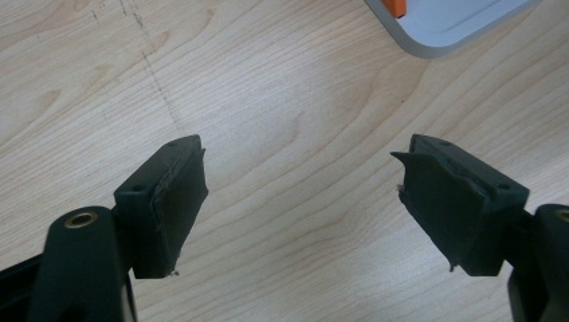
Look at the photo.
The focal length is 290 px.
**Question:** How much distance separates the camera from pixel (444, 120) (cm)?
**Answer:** ~17.2 cm

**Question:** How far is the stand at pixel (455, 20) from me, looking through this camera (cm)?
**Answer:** ~17.6 cm

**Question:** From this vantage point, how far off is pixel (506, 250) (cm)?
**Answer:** ~7.2 cm

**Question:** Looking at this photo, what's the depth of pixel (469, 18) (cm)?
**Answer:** ~17.4 cm

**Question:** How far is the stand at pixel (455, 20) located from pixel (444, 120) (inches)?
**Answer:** ~2.4 in

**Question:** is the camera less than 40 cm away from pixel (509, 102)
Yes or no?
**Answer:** yes

